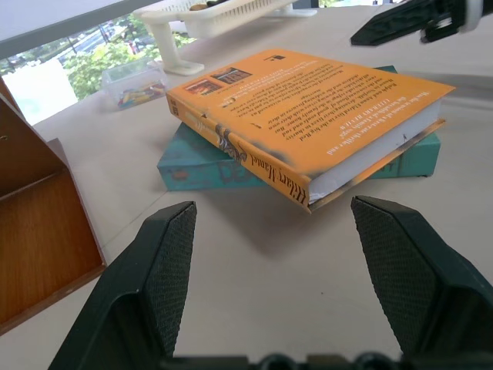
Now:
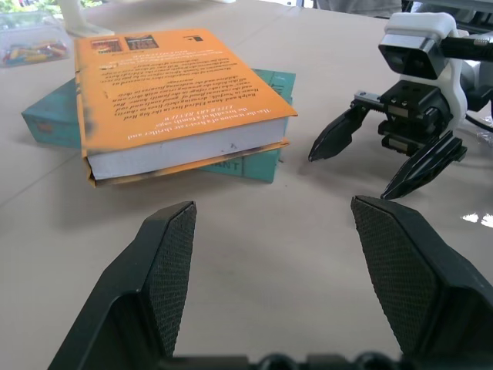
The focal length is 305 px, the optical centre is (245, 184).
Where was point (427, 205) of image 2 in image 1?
out of view
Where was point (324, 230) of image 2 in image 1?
hidden
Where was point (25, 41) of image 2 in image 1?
[133, 86]
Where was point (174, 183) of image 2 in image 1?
[265, 207]
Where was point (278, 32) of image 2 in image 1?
hidden
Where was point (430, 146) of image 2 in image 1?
out of view
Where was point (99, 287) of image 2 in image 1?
on the gripper
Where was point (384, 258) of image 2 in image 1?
on the gripper
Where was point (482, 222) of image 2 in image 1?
out of view
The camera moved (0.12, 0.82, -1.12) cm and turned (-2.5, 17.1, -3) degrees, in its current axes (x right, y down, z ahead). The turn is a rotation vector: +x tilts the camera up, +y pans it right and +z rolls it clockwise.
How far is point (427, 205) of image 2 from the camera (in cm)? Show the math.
Match in image 1: out of view, so can't triangulate
Estimated depth ≈ 25.0 cm
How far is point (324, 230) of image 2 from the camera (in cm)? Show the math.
Match in image 1: hidden, so can't triangulate
Estimated depth ≈ 22.3 cm
